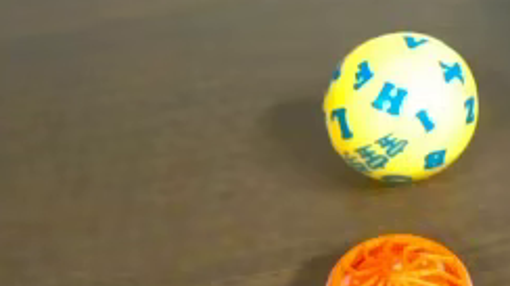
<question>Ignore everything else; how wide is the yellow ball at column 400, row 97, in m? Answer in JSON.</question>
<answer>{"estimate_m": 0.063}</answer>
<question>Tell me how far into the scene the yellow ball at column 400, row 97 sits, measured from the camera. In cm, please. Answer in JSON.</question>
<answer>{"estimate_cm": 26.8}</answer>
